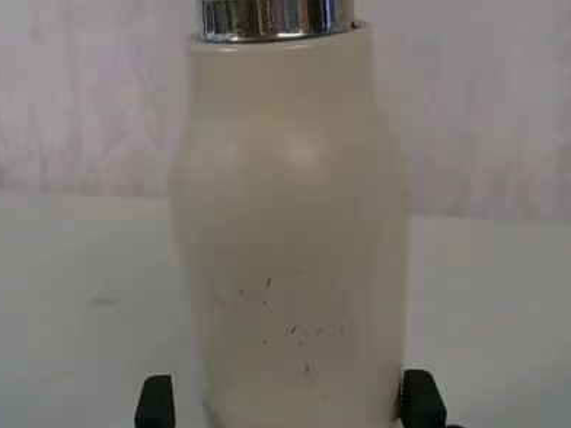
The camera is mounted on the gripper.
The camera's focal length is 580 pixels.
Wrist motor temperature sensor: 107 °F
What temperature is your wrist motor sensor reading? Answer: 107 °F
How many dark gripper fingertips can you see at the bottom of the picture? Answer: You can see two dark gripper fingertips.
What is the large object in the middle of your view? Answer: A cream-coloured thermos or bottle
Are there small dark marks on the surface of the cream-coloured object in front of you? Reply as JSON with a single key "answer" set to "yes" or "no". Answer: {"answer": "yes"}
the depth at the thermos @ (290, 268), in meters? Answer: 0.141
